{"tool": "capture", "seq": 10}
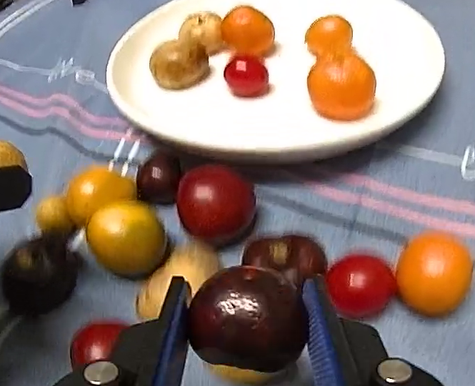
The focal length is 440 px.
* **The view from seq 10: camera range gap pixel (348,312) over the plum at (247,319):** 3.3 inches
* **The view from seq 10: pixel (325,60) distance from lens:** 10.7 inches
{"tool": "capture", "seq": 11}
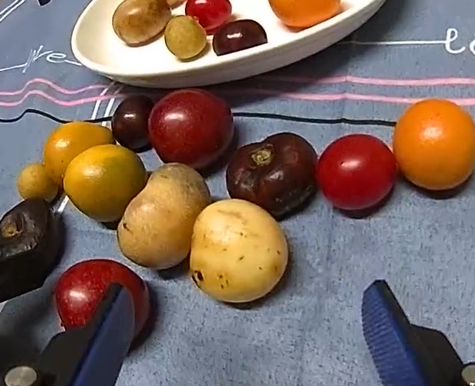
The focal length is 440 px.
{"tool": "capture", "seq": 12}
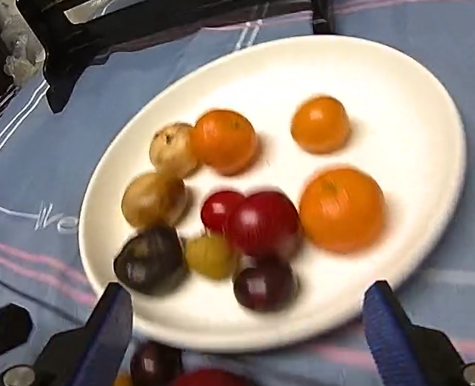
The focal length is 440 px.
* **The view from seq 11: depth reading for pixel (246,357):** 6.1 inches
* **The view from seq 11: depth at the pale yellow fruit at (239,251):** 6.0 inches
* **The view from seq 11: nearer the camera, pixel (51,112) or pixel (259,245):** pixel (259,245)
